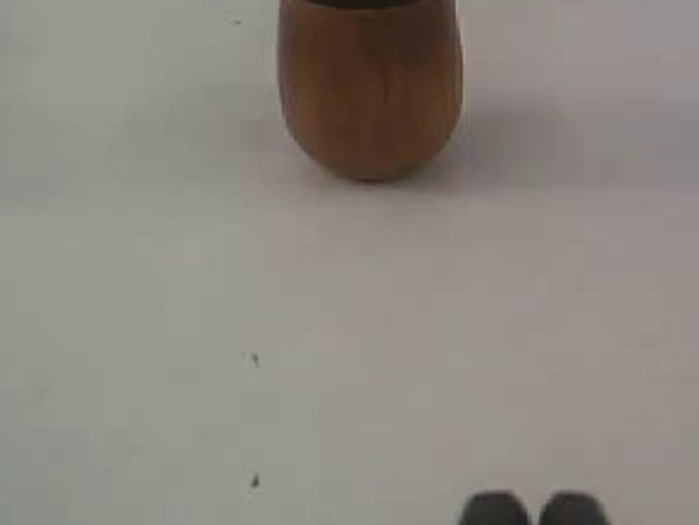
Judging by depth only, is the point at (96, 1) nearer to the viewer than the point at (273, 227)? Answer yes or no.
Answer:
No
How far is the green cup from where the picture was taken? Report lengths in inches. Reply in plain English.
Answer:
I don't see the green cup anywhere in the frame.
Does the point at (237, 182) fall at a range of less than 30 inches from the camera? Answer yes or no.
Answer:
Yes
Point to a brown wooden cup, then give the depth in inches.
Answer:
(368, 58), 17.7 inches
